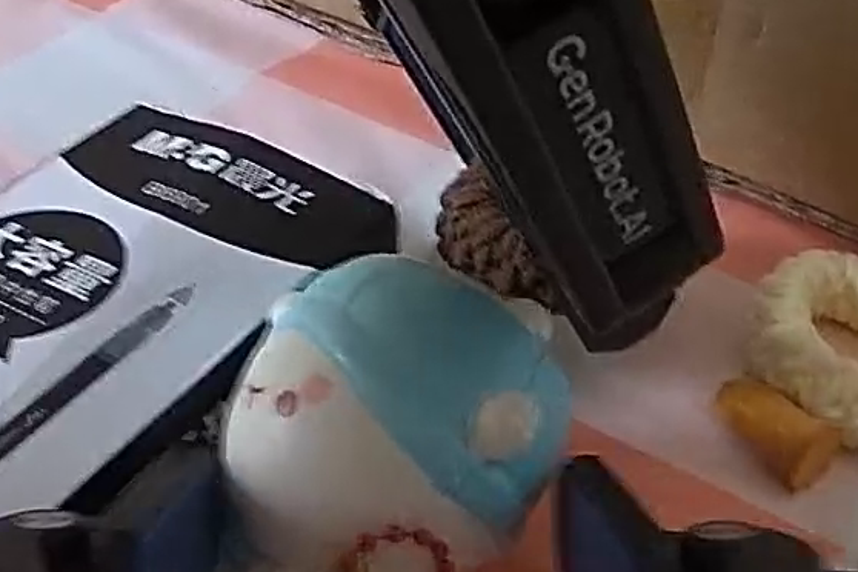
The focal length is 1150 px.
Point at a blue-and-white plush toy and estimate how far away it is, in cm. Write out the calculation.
Position in the image: (397, 400)
Edge pixels: (223, 463), (565, 378)
Apparent size = sqrt((565 - 223)**2 + (463 - 378)**2) = 352 px
Real size ~ 4.2 cm
Depth = focal length * real size / apparent size = 1150 * 4.2 / 352 = 13.7 cm
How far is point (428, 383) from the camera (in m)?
0.128
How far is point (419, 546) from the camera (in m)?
0.127
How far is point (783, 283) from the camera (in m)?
0.217
